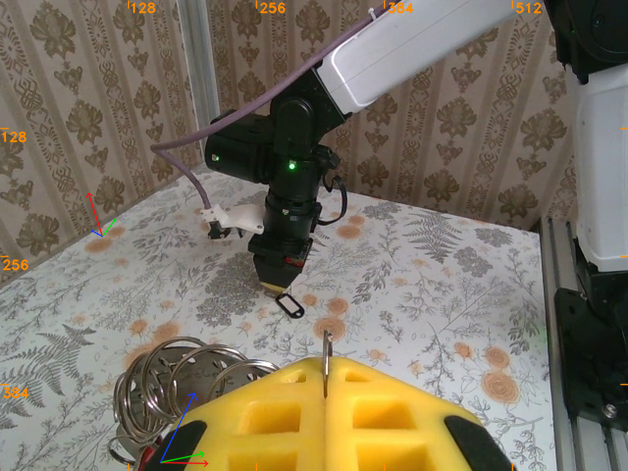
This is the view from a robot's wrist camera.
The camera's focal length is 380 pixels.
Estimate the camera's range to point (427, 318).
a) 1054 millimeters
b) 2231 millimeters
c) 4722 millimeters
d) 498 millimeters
d
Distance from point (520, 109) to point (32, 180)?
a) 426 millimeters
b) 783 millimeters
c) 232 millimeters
b
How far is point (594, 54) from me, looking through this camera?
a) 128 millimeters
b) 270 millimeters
b
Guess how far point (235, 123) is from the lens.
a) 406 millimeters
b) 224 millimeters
a
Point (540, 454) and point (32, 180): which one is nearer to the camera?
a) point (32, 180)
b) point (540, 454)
b
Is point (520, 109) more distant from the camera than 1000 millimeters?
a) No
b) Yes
a
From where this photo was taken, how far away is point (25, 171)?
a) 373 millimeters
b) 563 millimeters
b
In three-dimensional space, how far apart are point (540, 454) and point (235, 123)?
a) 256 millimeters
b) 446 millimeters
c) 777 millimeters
b
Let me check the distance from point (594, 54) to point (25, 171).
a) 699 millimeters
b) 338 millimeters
a
